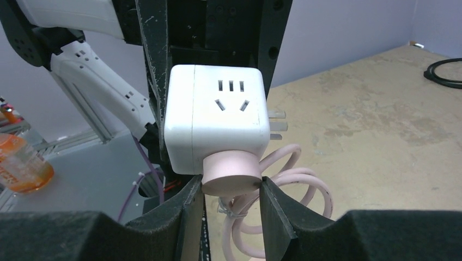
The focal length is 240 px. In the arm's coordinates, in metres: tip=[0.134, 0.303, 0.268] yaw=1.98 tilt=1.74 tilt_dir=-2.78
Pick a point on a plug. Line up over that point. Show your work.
Plug: at (217, 120)
Where the gripper would land: (232, 175)
Gap right in the image: about 0.003 m
Gap up in the image: about 0.001 m
Image right, in the arm's axes = (cos(yaw), sin(yaw)) = (cos(1.98), sin(1.98)) = (-0.398, 0.917)
Image up, in the arm's axes = (-sin(yaw), cos(yaw)) = (-0.917, -0.398)
Move = gap right * image right + gap up * image up = 0.003 * (-0.398, 0.917) + 0.001 * (-0.917, -0.398) = (-0.002, 0.002) m
New position = tip + move = (0.134, 0.303) + (-0.002, 0.002) = (0.132, 0.305) m
Distance to move = sqrt((-0.002)^2 + 0.002^2) = 0.003 m
Lined up before the move (within 0.02 m)? 0.003 < 0.02, so yes
